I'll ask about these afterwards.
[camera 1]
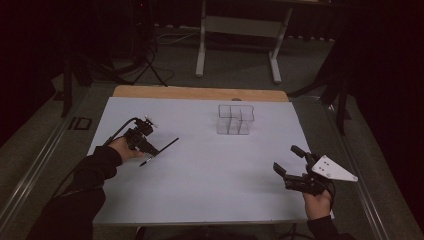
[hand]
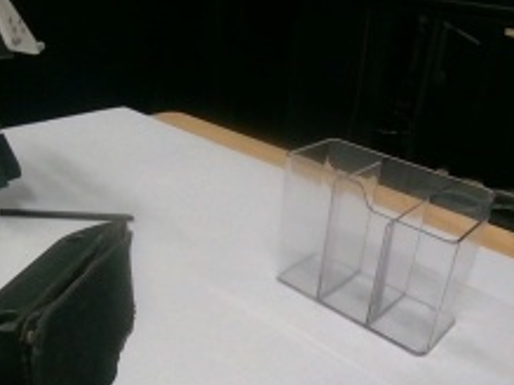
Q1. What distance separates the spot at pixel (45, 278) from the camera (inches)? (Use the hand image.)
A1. 2.9 in

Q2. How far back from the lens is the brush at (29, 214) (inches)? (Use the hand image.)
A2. 17.9 in

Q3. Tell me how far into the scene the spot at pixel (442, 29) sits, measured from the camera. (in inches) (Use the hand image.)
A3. 60.2 in

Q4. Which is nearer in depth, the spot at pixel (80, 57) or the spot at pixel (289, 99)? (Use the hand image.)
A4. The spot at pixel (80, 57)

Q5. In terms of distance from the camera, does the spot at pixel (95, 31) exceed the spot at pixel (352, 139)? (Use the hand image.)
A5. No

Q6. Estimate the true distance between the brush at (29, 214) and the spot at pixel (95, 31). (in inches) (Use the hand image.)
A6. 30.5 in

